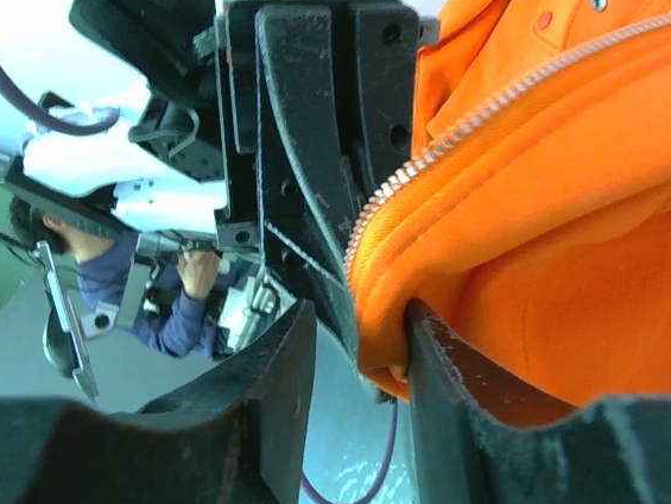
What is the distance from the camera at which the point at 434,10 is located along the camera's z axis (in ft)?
2.100

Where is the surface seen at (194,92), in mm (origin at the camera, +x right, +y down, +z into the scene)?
(-71, -81, 263)

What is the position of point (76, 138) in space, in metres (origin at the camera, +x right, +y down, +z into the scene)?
(-0.198, -0.087, 0.401)

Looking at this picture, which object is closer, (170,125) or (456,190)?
(456,190)

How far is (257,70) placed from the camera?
6.67 inches

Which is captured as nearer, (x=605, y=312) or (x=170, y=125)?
(x=605, y=312)

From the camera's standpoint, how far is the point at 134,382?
2.320 m

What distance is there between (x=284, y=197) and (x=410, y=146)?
0.164 ft

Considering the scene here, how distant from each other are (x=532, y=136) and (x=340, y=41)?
8.1 centimetres

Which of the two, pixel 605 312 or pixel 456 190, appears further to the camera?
pixel 605 312

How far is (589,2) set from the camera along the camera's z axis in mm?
355

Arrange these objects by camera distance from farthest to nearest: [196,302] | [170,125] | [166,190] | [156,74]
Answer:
[196,302], [166,190], [170,125], [156,74]

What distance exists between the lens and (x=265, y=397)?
8.2cm

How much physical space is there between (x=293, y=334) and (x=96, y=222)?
1.421 ft

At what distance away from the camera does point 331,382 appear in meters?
0.705

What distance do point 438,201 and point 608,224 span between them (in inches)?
1.95

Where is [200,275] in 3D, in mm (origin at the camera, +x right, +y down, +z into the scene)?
(-360, 62, 1393)

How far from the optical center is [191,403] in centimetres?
7.7

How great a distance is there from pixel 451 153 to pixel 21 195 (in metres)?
0.450

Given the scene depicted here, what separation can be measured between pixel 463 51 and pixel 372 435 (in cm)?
42.8

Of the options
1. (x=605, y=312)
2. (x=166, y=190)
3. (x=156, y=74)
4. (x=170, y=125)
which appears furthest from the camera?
(x=166, y=190)

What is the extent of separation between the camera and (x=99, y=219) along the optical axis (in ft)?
1.604

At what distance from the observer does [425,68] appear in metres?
0.597
